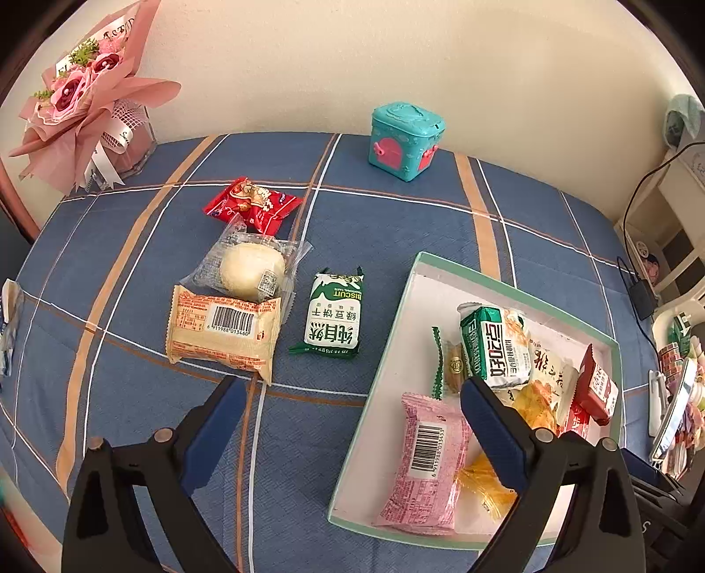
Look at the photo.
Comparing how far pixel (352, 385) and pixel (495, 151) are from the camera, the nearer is pixel (352, 385).
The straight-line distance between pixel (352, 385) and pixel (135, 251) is 30 centimeters.
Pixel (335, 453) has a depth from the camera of 18 centimeters.
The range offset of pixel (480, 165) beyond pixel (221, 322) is 19 centimeters.
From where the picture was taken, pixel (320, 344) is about 20 centimeters away.
